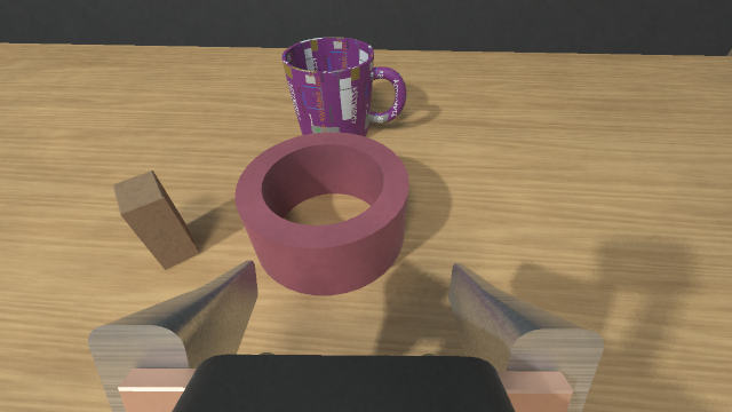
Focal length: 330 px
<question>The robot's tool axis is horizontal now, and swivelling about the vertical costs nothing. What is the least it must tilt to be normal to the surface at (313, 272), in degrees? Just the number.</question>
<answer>0</answer>
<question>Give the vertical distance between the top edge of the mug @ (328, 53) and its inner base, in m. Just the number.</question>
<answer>0.07</answer>
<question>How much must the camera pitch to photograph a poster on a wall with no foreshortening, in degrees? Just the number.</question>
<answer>46</answer>
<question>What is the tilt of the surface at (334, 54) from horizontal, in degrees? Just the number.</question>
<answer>87</answer>
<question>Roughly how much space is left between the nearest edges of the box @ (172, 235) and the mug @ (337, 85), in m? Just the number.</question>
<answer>0.13</answer>
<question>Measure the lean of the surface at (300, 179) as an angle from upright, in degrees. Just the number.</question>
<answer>0</answer>
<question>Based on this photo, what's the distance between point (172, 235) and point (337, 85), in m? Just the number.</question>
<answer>0.16</answer>
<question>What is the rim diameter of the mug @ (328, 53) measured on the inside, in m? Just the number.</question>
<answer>0.07</answer>
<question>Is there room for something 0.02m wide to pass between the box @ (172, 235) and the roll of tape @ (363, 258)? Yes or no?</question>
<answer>yes</answer>
